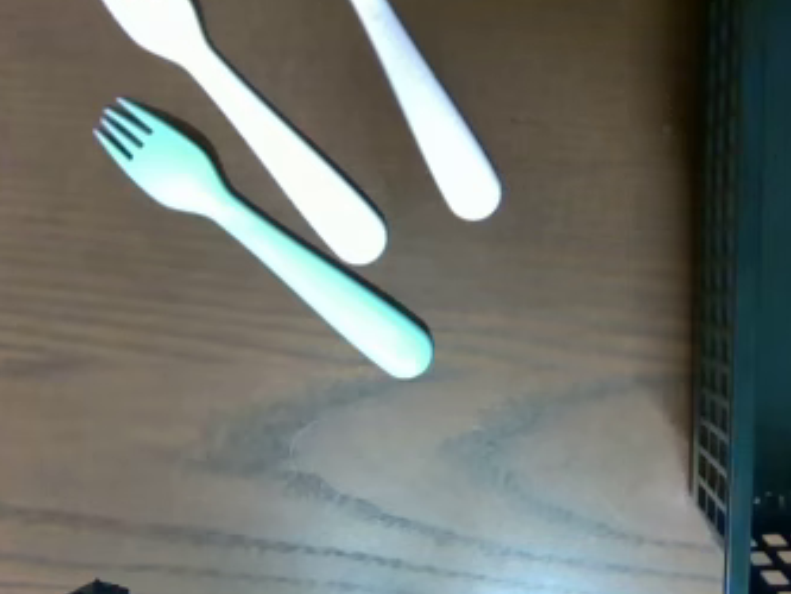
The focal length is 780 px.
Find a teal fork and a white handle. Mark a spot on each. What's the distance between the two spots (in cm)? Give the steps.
Teal fork: at (271, 260), depth ≈ 30.5 cm
White handle: at (414, 81), depth ≈ 30.0 cm
Offset across the image ≈ 8.9 cm
Depth offset = 30.5 − 30.0 = 0.5 cm
Total distance = √(offset across the image² + depth offset²) = √(8.9² + 0.5²) = 8.9 cm
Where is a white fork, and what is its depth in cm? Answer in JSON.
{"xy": [238, 91], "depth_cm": 29.9}
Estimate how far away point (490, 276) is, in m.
0.311
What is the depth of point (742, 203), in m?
0.225
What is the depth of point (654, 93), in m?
0.305
